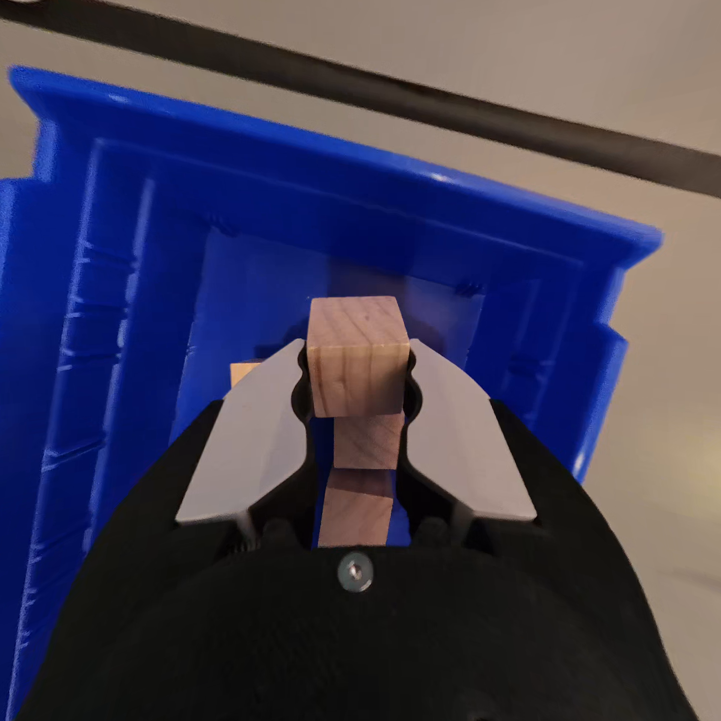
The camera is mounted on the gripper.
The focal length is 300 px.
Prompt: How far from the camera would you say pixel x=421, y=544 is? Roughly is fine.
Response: 6 cm

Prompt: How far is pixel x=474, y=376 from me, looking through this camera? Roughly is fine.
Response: 18 cm

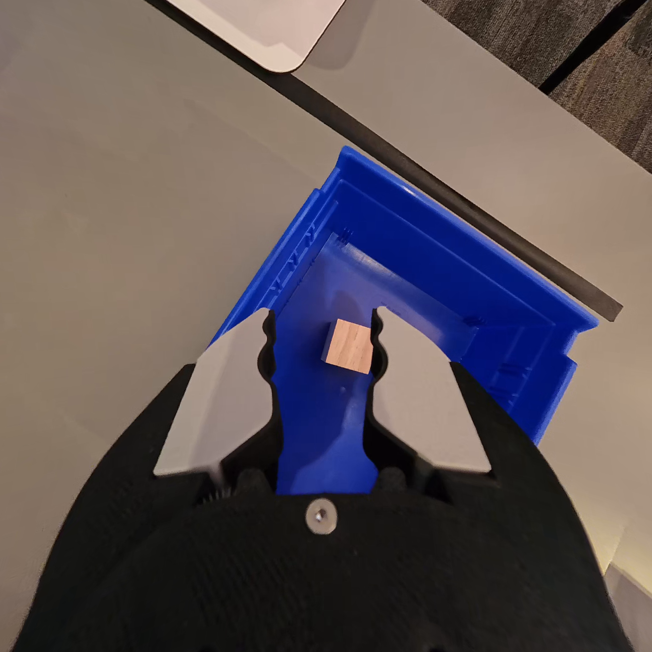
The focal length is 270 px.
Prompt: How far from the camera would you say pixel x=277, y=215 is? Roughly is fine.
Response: 27 cm

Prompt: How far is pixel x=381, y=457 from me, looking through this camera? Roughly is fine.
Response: 7 cm

